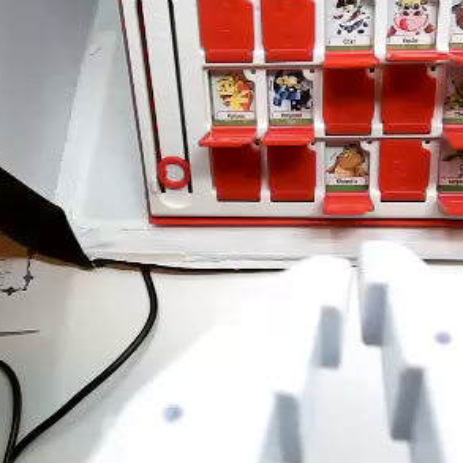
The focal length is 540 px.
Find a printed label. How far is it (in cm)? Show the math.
Position in the image: (410, 3)
Edge pixels: (389, 18), (435, 18)
Apparent size = 435 - 389 = 46 px
True size ~ 2.4 cm
Distance from the camera = focal length * true size / apparent size = 540 * 2.4 / 46 = 28.2 cm
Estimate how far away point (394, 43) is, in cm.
29.2
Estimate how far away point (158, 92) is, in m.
0.304
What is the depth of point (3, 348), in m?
0.327
